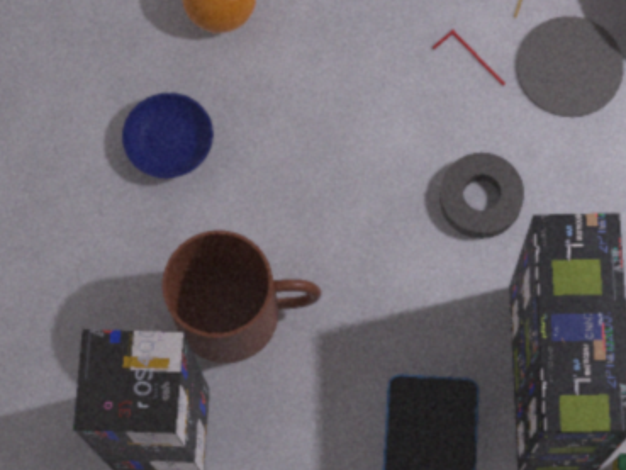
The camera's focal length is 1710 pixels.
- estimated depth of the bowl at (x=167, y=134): 1.47 m
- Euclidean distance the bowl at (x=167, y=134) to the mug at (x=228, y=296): 0.15 m
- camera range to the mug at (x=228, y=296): 1.43 m
